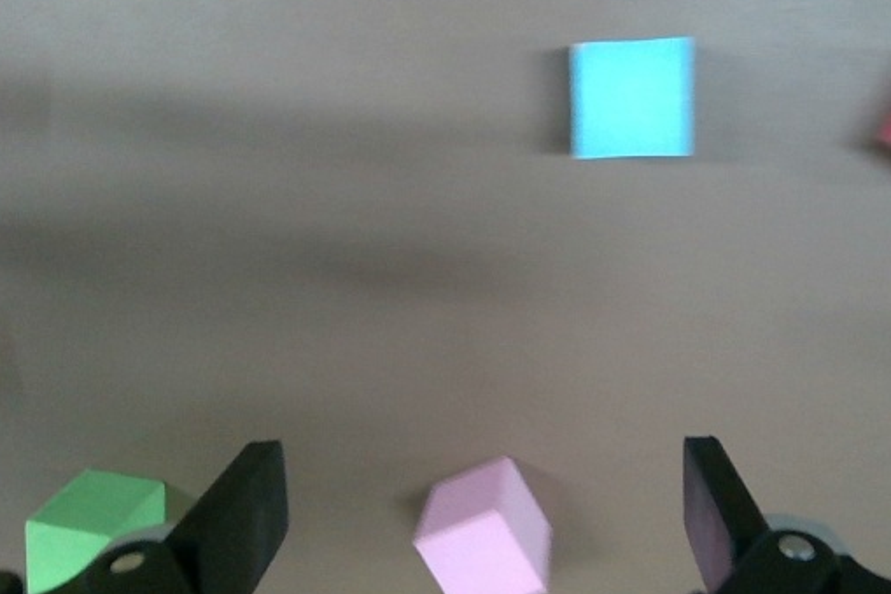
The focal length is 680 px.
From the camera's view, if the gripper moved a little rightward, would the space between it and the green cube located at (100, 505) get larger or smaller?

larger

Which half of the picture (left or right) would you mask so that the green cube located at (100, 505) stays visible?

right

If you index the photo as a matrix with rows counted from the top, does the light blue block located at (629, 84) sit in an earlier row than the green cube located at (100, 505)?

yes

